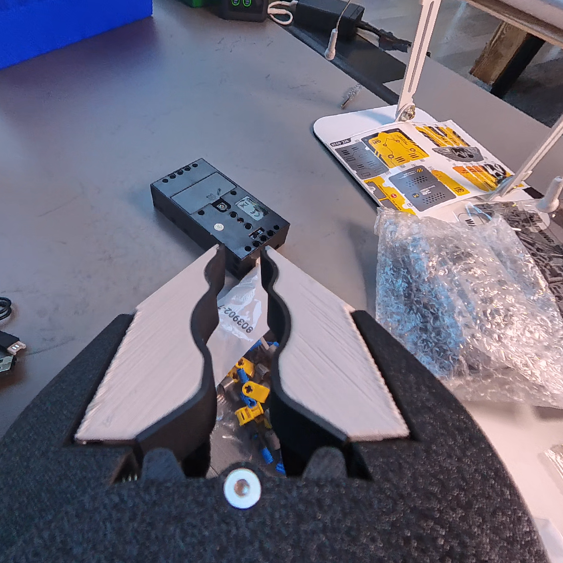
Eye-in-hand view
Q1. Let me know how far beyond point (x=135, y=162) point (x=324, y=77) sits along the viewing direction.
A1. By about 161 mm.

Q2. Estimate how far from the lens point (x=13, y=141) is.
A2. Close to 280 mm.

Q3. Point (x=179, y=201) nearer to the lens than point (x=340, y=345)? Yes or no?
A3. no

